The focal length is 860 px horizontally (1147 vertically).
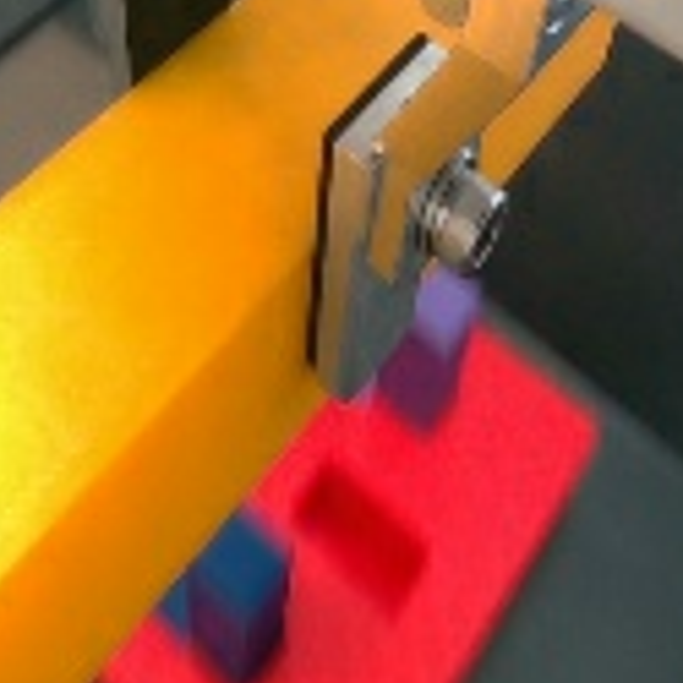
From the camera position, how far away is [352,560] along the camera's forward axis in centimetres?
43.9

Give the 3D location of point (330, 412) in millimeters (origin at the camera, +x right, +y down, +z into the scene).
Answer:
(-7, 28, 440)

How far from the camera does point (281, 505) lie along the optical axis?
1.344ft

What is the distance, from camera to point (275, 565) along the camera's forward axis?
1.063 ft

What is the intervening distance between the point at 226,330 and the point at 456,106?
0.042 meters

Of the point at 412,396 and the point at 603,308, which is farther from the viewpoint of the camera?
the point at 603,308

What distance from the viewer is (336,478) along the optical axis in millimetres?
423

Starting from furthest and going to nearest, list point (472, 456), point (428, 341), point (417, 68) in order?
point (472, 456) → point (428, 341) → point (417, 68)

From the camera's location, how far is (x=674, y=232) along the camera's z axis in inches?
17.95

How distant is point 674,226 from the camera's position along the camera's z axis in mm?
455

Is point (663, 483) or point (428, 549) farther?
point (663, 483)

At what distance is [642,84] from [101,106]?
34.2 centimetres

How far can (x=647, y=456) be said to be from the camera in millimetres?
505

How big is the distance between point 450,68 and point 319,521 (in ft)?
1.085

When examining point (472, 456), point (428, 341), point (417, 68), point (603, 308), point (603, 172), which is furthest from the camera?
point (603, 308)

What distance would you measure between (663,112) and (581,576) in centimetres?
17.8

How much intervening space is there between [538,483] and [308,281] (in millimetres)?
297

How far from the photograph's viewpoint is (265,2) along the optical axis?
0.565 feet

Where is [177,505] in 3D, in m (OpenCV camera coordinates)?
(-0.027, 0.020, 0.137)

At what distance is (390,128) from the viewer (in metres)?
0.128

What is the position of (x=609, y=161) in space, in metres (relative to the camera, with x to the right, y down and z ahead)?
(0.133, -0.067, 0.462)

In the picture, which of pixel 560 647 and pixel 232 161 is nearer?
pixel 232 161
